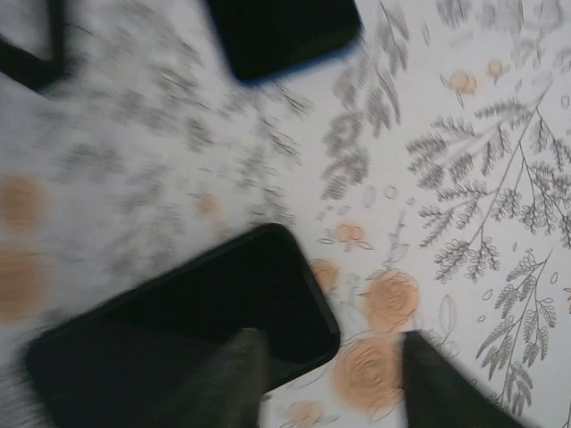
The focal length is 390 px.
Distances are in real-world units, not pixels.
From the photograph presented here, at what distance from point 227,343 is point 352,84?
0.484ft

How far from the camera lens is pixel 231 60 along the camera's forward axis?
0.197 metres

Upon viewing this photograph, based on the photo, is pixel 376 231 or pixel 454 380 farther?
pixel 376 231

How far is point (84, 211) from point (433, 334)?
0.193 m

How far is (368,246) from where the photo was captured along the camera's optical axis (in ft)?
0.652

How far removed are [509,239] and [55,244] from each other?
0.781 ft

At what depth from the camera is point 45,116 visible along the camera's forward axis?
211mm

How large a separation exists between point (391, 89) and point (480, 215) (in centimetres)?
8.1

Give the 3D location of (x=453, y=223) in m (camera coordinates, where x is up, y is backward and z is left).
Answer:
(-0.005, -0.195, -0.089)

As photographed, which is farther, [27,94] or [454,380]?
[27,94]

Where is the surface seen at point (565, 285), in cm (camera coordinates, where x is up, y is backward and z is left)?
(-3.8, -19.1, -14.9)

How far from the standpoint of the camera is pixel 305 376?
0.202 meters

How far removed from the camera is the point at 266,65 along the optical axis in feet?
0.640

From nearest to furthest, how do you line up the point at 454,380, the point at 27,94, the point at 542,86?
the point at 454,380
the point at 542,86
the point at 27,94

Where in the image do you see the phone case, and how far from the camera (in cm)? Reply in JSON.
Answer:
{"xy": [186, 330], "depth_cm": 19.8}

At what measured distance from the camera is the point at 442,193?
7.69 inches

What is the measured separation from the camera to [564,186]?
0.190 metres

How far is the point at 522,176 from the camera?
0.192 meters
